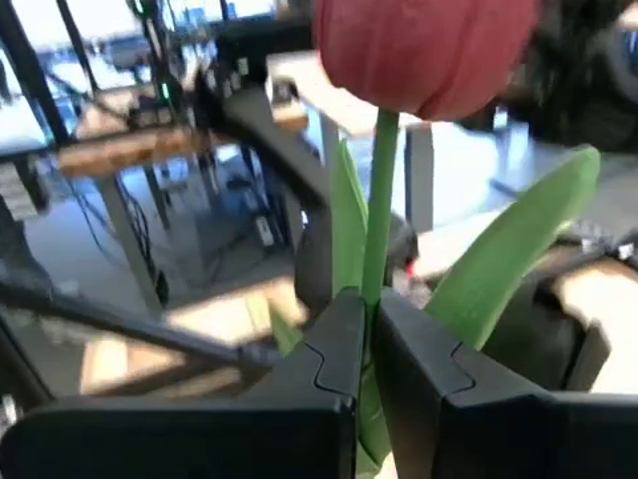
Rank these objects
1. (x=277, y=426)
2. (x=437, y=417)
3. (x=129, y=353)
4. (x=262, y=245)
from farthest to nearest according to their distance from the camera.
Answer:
(x=262, y=245), (x=129, y=353), (x=437, y=417), (x=277, y=426)

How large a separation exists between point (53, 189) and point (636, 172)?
293.5cm

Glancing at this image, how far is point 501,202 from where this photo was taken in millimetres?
2365

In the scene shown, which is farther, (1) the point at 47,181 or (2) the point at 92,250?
(2) the point at 92,250

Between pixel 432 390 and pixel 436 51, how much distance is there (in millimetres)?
59

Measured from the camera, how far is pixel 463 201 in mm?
2434

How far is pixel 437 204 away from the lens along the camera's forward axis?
244.1cm

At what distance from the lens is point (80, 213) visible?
4.799ft

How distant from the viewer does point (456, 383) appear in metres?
0.061

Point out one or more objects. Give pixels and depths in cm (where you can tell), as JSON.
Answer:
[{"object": "maroon tulip", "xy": [423, 55], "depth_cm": 7.9}, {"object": "long leaf", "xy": [509, 253]}]

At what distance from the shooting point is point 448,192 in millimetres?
2547

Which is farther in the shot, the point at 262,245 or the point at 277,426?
the point at 262,245

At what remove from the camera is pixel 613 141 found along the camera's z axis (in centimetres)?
21.0

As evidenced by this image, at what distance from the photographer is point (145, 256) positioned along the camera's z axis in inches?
57.43

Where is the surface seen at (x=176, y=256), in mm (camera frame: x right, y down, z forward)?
(-651, 75, 2001)

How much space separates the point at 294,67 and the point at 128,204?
823mm

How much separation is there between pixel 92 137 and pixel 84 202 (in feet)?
0.687

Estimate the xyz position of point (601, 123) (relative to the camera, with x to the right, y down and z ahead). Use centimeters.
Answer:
(14.4, -5.9, 21.3)
